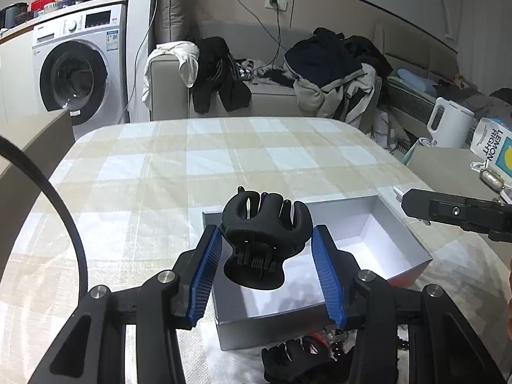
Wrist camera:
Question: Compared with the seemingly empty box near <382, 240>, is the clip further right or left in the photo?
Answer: Left.

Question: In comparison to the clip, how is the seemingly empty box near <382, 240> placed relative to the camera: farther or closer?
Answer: Farther.

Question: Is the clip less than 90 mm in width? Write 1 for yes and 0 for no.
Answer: 1

